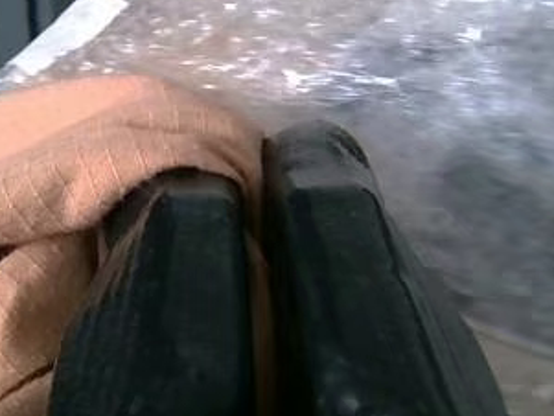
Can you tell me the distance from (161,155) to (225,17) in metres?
0.097

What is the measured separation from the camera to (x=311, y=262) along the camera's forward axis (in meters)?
0.068

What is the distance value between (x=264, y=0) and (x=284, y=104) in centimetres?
4.5

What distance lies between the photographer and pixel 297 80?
14.9cm

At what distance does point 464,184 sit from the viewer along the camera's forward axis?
13.2cm

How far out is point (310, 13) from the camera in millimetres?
169

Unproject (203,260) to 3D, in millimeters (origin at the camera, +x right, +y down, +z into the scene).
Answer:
(-7, 5, 66)

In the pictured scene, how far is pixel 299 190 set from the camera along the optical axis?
75mm

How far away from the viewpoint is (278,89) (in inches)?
5.75

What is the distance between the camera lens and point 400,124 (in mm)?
138

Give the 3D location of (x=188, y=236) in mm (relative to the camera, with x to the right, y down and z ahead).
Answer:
(-8, 3, 68)

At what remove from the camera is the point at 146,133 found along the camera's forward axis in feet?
0.281

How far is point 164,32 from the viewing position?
169 mm

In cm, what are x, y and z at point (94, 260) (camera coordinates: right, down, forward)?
(-2.3, 0.6, 9.1)
